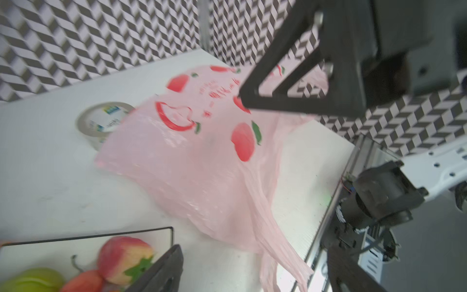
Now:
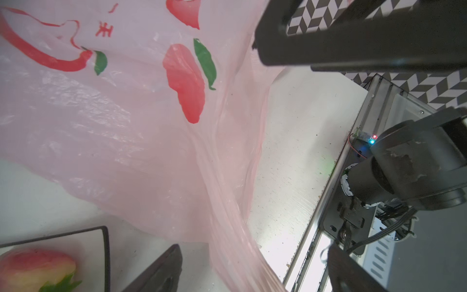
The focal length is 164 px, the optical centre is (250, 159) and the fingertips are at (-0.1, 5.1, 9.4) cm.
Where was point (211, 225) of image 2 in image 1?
[253, 223]
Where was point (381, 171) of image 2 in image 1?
[362, 202]
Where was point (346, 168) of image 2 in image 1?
[340, 201]
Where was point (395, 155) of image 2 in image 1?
[363, 190]
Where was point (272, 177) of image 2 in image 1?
[283, 204]
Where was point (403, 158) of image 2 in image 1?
[367, 192]
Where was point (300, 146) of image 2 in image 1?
[304, 183]
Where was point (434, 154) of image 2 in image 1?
[387, 188]
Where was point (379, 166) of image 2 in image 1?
[360, 199]
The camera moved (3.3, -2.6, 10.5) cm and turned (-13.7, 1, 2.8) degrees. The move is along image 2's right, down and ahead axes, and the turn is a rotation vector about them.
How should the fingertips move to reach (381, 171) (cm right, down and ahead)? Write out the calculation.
Same point in image 1: (362, 202)
Lens distortion: small
Corrected for the turn = (362, 202) rotated by (13.7, -1, -2.8) degrees = (356, 156)
Parallax in x = 356 - 381 = -25 px
Pixels from centre = 356 - 250 = 106 px
Depth = (focal length · move right - pixels from centre · move ahead) / parallax = (164 · 3.3 - 106 · 10.5) / (-25) = (541.2 - 1113) / (-25) = -571.8 / (-25) = 22.9 cm
Right of the camera ≈ 18.2 cm
Down from the camera ≈ 1.4 cm
From the fingertips = (right, down, depth) - fingertips = (18.2, 1.4, 22.9) - (-0.1, 5.1, 9.4) = (18.3, -3.7, 13.5) cm
Would closing now pinch that exact spot? no
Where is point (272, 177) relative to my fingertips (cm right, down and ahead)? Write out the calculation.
Same point in image 1: (283, 204)
Lens distortion: small, but non-square pixels can throw off triangulation
Depth ≈ 27.0 cm
Right of the camera ≈ 3.5 cm
Down from the camera ≈ 2.7 cm
From the fingertips = (right, down, depth) - fingertips = (3.5, 2.7, 27.0) - (-0.1, 5.1, 9.4) = (3.6, -2.4, 17.6) cm
Would closing now pinch that exact spot? no
